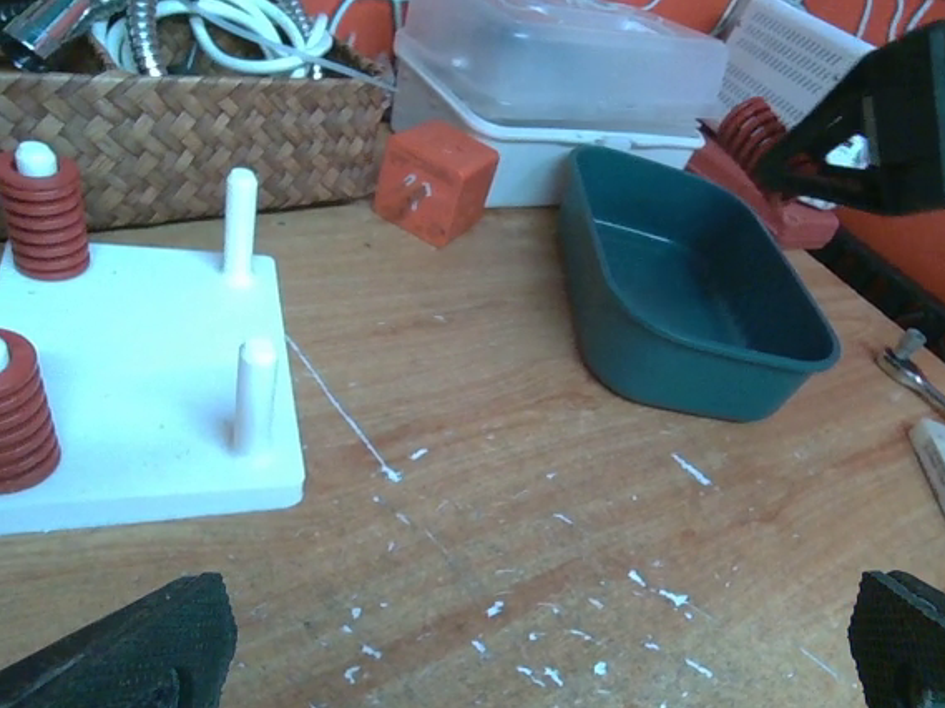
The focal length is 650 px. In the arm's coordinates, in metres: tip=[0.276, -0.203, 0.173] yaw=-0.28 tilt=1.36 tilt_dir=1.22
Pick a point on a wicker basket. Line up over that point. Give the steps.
Wicker basket: pixel (156, 143)
Spot straight below the gripper: below the picture
Offset right in the picture ~ -0.181 m
Offset up in the picture ~ 0.280 m
Picture right, in the arm's axes = (cos(yaw), sin(yaw)) = (cos(-0.28), sin(-0.28)) = (0.961, -0.276)
Picture up, in the arm's axes = (-sin(yaw), cos(yaw)) = (0.276, 0.961)
Move = offset right * picture right + offset up * picture up = -0.181 * (0.961, -0.276) + 0.280 * (0.276, 0.961) = (-0.097, 0.319) m
Goal = tip + move = (0.276, -0.203) + (-0.097, 0.319) = (0.179, 0.116) m
Distance to move = sqrt((-0.097)**2 + 0.319**2) = 0.333 m
Lined up already (within 0.02 m)? 0.333 >= 0.02, so no
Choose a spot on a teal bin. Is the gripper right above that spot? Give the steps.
Teal bin: pixel (696, 319)
Spot straight below the gripper: below the picture
Offset right in the picture ~ 0.172 m
Offset up in the picture ~ 0.364 m
Picture right, in the arm's axes = (cos(yaw), sin(yaw)) = (cos(-0.28), sin(-0.28)) = (0.961, -0.276)
Picture up, in the arm's axes = (-sin(yaw), cos(yaw)) = (0.276, 0.961)
Move = offset right * picture right + offset up * picture up = 0.172 * (0.961, -0.276) + 0.364 * (0.276, 0.961) = (0.266, 0.302) m
Goal = tip + move = (0.276, -0.203) + (0.266, 0.302) = (0.542, 0.099) m
Distance to move = sqrt(0.266**2 + 0.302**2) = 0.402 m
Lined up (within 0.02 m)? 0.402 >= 0.02, so no
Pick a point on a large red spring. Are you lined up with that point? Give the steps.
Large red spring: pixel (24, 431)
Spot straight below the gripper: below the picture
Offset right in the picture ~ -0.142 m
Offset up in the picture ~ 0.097 m
Picture right, in the arm's axes = (cos(yaw), sin(yaw)) = (cos(-0.28), sin(-0.28)) = (0.961, -0.276)
Picture up, in the arm's axes = (-sin(yaw), cos(yaw)) = (0.276, 0.961)
Move = offset right * picture right + offset up * picture up = -0.142 * (0.961, -0.276) + 0.097 * (0.276, 0.961) = (-0.110, 0.132) m
Goal = tip + move = (0.276, -0.203) + (-0.110, 0.132) = (0.166, -0.071) m
Distance to move = sqrt((-0.110)**2 + 0.132**2) = 0.172 m
Lined up (within 0.02 m)? 0.172 >= 0.02, so no
